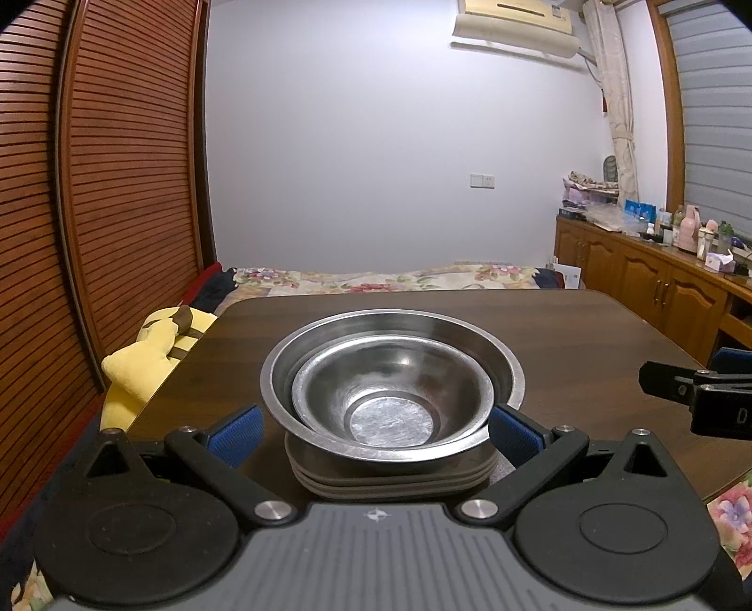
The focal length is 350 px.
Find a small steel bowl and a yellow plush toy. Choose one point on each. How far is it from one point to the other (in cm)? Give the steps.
Small steel bowl: pixel (390, 400), depth: about 26.7 cm
Yellow plush toy: pixel (146, 357), depth: about 49.8 cm
Gap across the image: about 40.4 cm
Depth gap = 49.8 - 26.7 = 23.1 cm
Distance = sqrt(gap across the image^2 + depth gap^2) = sqrt(40.4^2 + 23.1^2) = 46.5 cm
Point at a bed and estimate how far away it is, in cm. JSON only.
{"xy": [376, 278], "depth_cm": 158.1}
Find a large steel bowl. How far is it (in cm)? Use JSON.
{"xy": [278, 372], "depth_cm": 22.8}
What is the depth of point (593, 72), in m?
1.732
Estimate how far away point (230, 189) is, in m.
2.120
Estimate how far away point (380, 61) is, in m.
1.800
